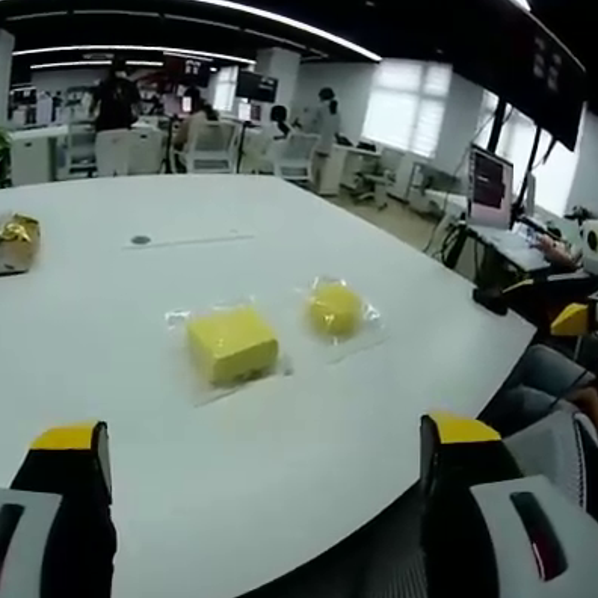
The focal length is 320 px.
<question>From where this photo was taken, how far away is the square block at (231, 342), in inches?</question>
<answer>13.5 inches</answer>
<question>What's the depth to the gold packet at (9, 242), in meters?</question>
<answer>0.409 meters</answer>
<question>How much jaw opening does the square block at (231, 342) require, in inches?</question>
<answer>3.9 inches</answer>
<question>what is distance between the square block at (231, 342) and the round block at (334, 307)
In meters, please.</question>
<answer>0.167 meters</answer>
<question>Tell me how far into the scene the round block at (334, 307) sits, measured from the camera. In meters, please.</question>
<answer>0.440 meters</answer>
